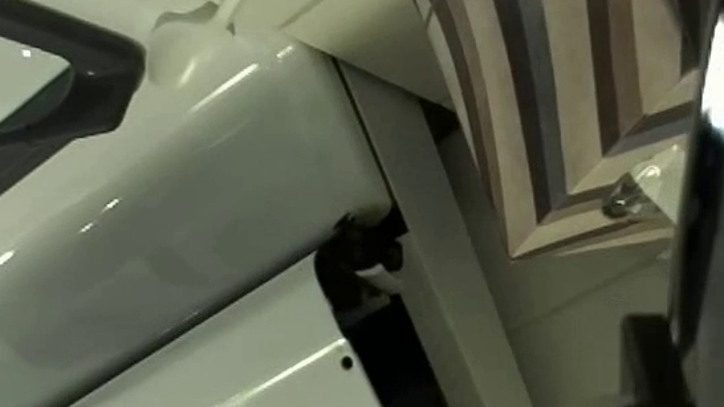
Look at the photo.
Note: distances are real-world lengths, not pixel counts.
distance from pixel (123, 405) to pixel (532, 100) is roughly 22.1 cm
The distance between the lens and pixel (123, 405) is 42.2 cm.
As the crow flies, pixel (468, 108) to pixel (296, 375) is 12.0 cm.
The distance of pixel (666, 116) from pixel (297, 138) is about 21.5 cm.
Relative to the camera, pixel (468, 108) is deeper than pixel (666, 116) by 9.6 cm.
